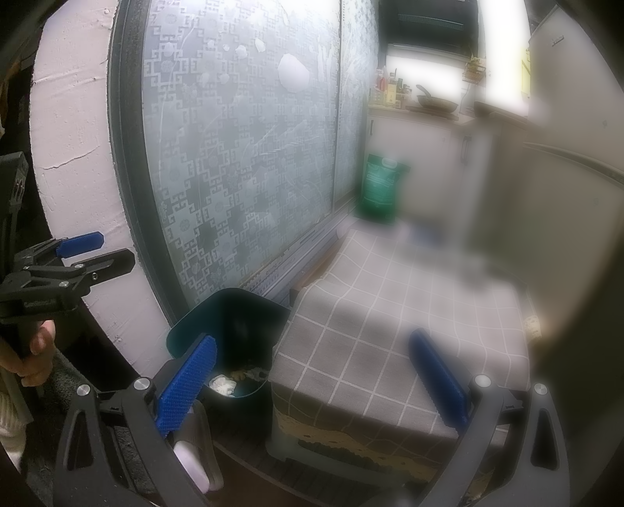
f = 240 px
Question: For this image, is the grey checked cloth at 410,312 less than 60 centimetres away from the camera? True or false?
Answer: true

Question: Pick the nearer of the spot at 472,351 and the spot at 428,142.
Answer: That's the spot at 472,351.

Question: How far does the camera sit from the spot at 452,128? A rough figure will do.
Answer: It's about 105 centimetres away.

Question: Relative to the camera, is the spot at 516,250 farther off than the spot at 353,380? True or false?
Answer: true

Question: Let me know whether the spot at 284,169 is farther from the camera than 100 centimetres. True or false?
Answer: false

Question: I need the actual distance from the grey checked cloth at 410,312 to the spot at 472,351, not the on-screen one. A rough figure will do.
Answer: It's about 9 centimetres.

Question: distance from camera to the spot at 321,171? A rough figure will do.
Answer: 99 centimetres or so.

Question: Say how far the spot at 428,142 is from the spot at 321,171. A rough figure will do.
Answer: 75 centimetres

